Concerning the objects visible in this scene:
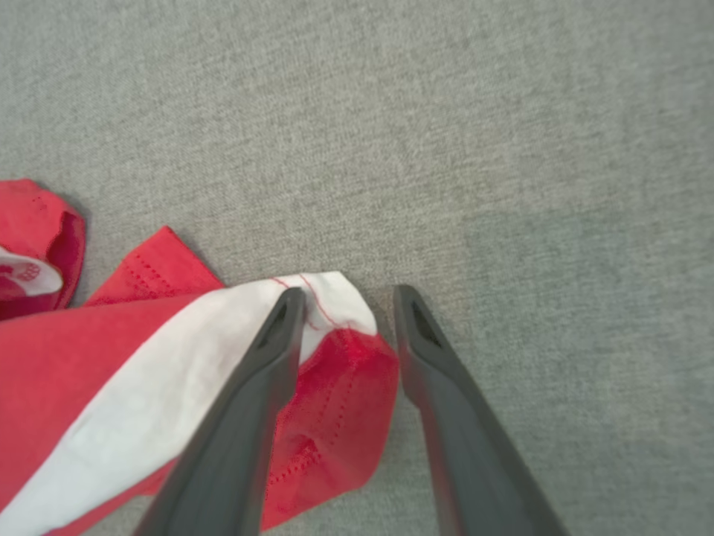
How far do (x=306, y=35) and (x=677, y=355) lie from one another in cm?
13.3

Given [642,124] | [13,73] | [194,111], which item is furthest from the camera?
[13,73]

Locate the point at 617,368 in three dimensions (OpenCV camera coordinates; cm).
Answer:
(6.6, 2.5, 9.6)

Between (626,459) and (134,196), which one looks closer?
(626,459)

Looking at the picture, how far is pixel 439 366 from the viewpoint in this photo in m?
0.079

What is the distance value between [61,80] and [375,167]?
0.133 m

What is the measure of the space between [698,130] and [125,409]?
16.7cm

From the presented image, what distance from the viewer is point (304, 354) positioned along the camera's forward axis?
0.356ft

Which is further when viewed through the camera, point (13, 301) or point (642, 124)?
point (13, 301)

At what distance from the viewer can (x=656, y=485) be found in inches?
3.77

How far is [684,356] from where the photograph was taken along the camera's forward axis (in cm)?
9.2

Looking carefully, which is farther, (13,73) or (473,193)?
(13,73)

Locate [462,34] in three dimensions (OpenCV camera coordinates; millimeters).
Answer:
(29, -63, 100)

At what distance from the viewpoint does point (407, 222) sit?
0.105 meters

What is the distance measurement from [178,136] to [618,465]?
16.2 centimetres

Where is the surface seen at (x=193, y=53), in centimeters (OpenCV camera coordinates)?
(-5.5, -7.2, 11.9)

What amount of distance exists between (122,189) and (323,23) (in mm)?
89

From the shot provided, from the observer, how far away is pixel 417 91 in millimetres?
103

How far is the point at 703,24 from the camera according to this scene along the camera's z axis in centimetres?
8.8

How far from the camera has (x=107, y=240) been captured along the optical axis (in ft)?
0.424

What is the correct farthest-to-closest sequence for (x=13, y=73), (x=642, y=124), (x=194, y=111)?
(x=13, y=73) → (x=194, y=111) → (x=642, y=124)

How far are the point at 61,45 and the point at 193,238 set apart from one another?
10.1cm

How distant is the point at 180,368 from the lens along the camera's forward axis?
104mm
